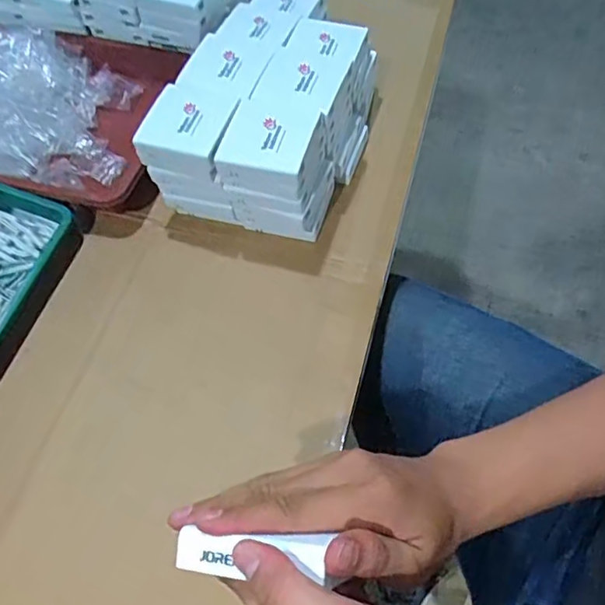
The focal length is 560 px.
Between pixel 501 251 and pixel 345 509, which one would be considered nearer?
pixel 345 509

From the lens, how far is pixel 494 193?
59.51 inches

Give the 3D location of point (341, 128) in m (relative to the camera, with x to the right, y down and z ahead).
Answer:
(0.043, -0.190, 0.615)

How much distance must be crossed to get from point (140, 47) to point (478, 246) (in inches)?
39.88

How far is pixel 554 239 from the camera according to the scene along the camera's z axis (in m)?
1.528

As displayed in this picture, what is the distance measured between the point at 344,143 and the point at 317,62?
0.292 ft

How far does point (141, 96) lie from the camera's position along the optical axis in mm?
753

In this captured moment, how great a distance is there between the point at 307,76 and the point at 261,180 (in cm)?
12.6

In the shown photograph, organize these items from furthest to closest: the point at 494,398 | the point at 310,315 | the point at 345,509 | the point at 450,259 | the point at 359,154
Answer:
the point at 450,259, the point at 359,154, the point at 310,315, the point at 494,398, the point at 345,509

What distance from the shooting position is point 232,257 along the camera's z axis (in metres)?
0.625

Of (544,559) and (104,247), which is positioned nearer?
(544,559)

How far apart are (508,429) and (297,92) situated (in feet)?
1.252

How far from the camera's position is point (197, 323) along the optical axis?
24.04 inches

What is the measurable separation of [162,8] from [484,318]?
1.700 feet

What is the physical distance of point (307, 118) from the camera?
551 mm

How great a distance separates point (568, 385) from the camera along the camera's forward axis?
495 mm

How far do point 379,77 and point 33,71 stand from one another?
42.6 centimetres

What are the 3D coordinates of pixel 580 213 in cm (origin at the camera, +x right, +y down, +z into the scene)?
(77.2, -24.7, 156.4)

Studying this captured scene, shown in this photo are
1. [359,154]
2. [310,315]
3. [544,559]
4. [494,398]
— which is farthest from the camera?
[359,154]

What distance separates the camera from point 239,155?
53.3 cm

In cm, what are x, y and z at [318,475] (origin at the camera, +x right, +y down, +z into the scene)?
(0.9, 9.7, 31.6)

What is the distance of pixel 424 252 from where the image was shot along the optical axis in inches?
56.95

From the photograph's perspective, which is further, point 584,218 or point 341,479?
point 584,218
